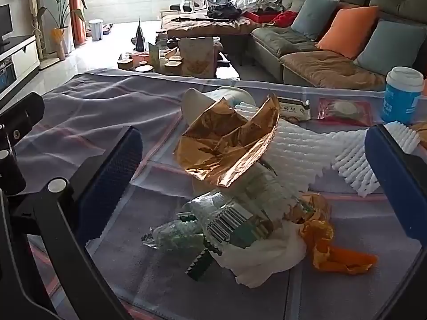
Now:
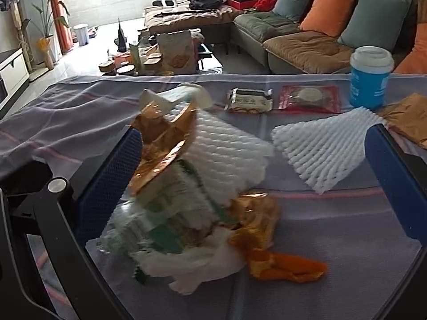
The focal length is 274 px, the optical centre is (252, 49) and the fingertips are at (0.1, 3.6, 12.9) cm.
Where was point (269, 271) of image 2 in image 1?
[325, 263]
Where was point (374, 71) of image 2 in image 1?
[408, 90]
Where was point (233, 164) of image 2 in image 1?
[306, 160]
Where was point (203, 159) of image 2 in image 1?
[277, 154]
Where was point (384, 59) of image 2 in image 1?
[417, 79]
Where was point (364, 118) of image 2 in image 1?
[399, 131]
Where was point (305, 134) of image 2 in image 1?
[346, 143]
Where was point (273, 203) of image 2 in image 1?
[325, 202]
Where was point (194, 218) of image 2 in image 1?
[272, 211]
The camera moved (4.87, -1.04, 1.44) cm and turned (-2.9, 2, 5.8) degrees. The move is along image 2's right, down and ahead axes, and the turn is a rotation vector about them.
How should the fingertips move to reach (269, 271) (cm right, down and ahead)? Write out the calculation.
In image 1: (325, 263)
Lens distortion: too large to triangulate
Depth ≈ 13.3 cm
Right of the camera ≈ 1.1 cm
Down from the camera ≈ 14.3 cm
Offset = (right, down, depth) - fingertips = (1.1, 14.3, 13.3) - (0.1, 3.6, 12.9) = (1.0, 10.7, 0.4) cm
Between the fingers? no
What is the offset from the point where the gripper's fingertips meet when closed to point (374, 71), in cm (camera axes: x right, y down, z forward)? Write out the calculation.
In image 1: (408, 90)
Lens distortion: too large to triangulate
Depth ≈ 30.4 cm
Right of the camera ≈ 14.6 cm
Down from the camera ≈ 2.6 cm
Offset = (right, down, depth) - fingertips = (14.6, 2.6, 30.4) - (0.1, 3.6, 12.9) = (14.5, -1.0, 17.5) cm
Between the fingers? no
